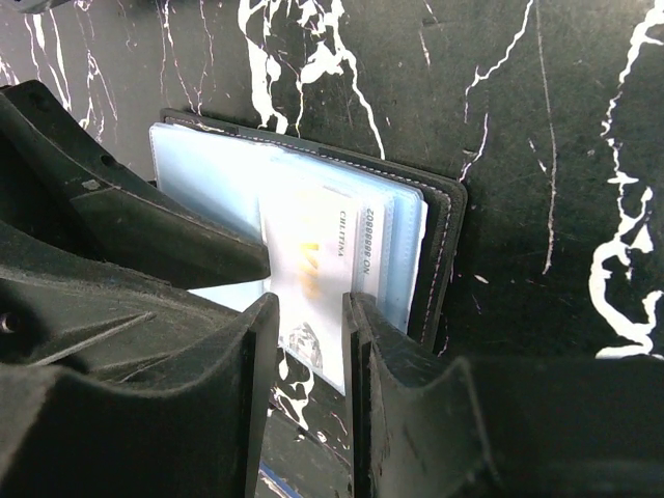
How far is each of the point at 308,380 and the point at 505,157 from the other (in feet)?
0.489

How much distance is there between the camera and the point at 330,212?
0.144 metres

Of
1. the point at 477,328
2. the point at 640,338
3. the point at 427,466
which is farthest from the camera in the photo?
the point at 477,328

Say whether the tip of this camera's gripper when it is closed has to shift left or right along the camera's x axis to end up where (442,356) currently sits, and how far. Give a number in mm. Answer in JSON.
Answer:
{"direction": "right", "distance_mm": 49}

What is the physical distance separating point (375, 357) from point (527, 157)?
0.068m

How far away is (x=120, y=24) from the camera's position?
208 millimetres

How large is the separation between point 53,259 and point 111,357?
0.145 ft

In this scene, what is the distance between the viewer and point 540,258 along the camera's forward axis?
0.380 feet

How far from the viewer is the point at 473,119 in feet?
0.374

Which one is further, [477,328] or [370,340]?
[477,328]

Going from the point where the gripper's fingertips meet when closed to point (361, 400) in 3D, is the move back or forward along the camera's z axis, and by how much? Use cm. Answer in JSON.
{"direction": "back", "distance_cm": 5.5}

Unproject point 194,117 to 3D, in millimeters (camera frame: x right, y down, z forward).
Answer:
(-66, -65, 194)

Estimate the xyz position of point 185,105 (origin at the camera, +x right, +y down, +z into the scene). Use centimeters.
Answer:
(-7.2, -7.2, 19.7)

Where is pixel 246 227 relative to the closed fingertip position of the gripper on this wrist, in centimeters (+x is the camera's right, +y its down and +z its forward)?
(-3.1, -2.8, 3.4)

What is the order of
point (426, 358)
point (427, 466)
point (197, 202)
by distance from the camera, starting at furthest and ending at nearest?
point (197, 202) → point (426, 358) → point (427, 466)

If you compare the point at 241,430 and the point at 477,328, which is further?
the point at 477,328

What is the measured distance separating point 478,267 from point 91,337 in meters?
0.134

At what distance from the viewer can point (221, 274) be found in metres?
0.182

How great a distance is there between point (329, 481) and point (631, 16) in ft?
0.817

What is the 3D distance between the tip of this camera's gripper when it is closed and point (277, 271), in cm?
3.4

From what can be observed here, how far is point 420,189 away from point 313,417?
5.81 inches

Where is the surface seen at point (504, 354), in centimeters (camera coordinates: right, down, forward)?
(5.7, 3.3, 13.4)

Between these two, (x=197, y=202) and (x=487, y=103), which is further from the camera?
(x=197, y=202)

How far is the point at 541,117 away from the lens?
0.103 metres

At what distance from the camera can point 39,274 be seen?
0.124 m

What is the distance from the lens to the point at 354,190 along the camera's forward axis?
13.5 centimetres

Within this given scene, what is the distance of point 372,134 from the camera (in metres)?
0.136
